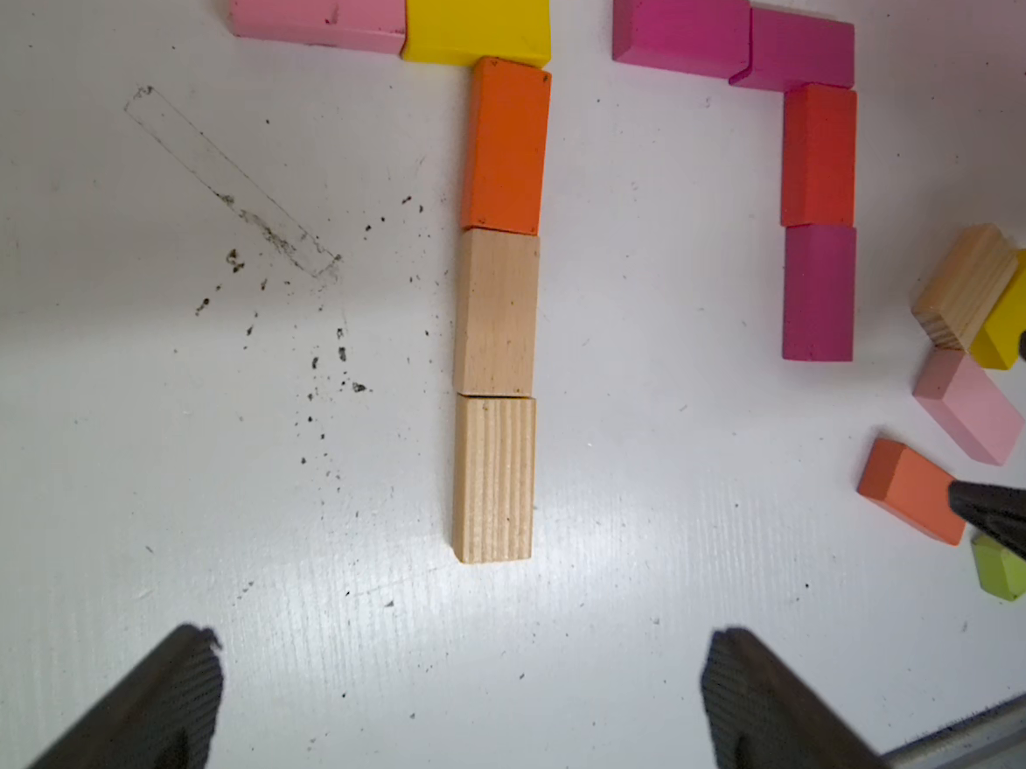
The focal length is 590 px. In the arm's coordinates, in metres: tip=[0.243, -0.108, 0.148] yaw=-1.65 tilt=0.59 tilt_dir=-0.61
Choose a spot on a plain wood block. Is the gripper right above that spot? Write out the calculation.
Plain wood block: at (496, 311)
Going straight down, the gripper lands at: (352, 475)
Error right in the picture: about 0.053 m
Error up in the picture: about 0.058 m
Picture right, in the arm's axes = (cos(yaw), sin(yaw)) = (cos(-1.65), sin(-1.65)) = (-0.079, -0.997)
Picture up, in the arm's axes = (-sin(yaw), cos(yaw)) = (0.997, -0.079)
Move = error right * picture right + error up * picture up = 0.053 * (-0.079, -0.997) + 0.058 * (0.997, -0.079) = (0.054, -0.057) m
New position = tip + move = (0.243, -0.108) + (0.054, -0.057) = (0.297, -0.165) m
Distance to move = sqrt(0.054^2 + (-0.057)^2) = 0.079 m
Lined up (within 0.02 m)? 0.079 >= 0.02, so no
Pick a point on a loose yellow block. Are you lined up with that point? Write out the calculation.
Loose yellow block: at (1021, 305)
Going straight down, the gripper lands at: (352, 475)
Error right in the picture: about 0.347 m
Error up in the picture: about 0.066 m
Picture right, in the arm's axes = (cos(yaw), sin(yaw)) = (cos(-1.65), sin(-1.65)) = (-0.079, -0.997)
Picture up, in the arm's axes = (-sin(yaw), cos(yaw)) = (0.997, -0.079)
Move = error right * picture right + error up * picture up = 0.347 * (-0.079, -0.997) + 0.066 * (0.997, -0.079) = (0.038, -0.351) m
New position = tip + move = (0.243, -0.108) + (0.038, -0.351) = (0.281, -0.459) m
Distance to move = sqrt(0.038^2 + (-0.351)^2) = 0.353 m
Lined up (within 0.02 m)? 0.353 >= 0.02, so no
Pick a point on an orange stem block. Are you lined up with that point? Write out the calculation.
Orange stem block: at (505, 145)
Going straight down, the gripper lands at: (352, 475)
Error right in the picture: about 0.054 m
Error up in the picture: about 0.118 m
Picture right, in the arm's axes = (cos(yaw), sin(yaw)) = (cos(-1.65), sin(-1.65)) = (-0.079, -0.997)
Picture up, in the arm's axes = (-sin(yaw), cos(yaw)) = (0.997, -0.079)
Move = error right * picture right + error up * picture up = 0.054 * (-0.079, -0.997) + 0.118 * (0.997, -0.079) = (0.113, -0.063) m
New position = tip + move = (0.243, -0.108) + (0.113, -0.063) = (0.356, -0.171) m
Distance to move = sqrt(0.113^2 + (-0.063)^2) = 0.129 m
Lined up (within 0.02 m)? 0.129 >= 0.02, so no
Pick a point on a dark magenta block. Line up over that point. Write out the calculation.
Dark magenta block: at (817, 292)
Going straight down, the gripper lands at: (352, 475)
Error right in the picture: about 0.209 m
Error up in the picture: about 0.070 m
Picture right, in the arm's axes = (cos(yaw), sin(yaw)) = (cos(-1.65), sin(-1.65)) = (-0.079, -0.997)
Picture up, in the arm's axes = (-sin(yaw), cos(yaw)) = (0.997, -0.079)
Move = error right * picture right + error up * picture up = 0.209 * (-0.079, -0.997) + 0.070 * (0.997, -0.079) = (0.053, -0.214) m
New position = tip + move = (0.243, -0.108) + (0.053, -0.214) = (0.296, -0.322) m
Distance to move = sqrt(0.053^2 + (-0.214)^2) = 0.220 m
Lined up before the move (within 0.02 m)? 0.220 >= 0.02, so no
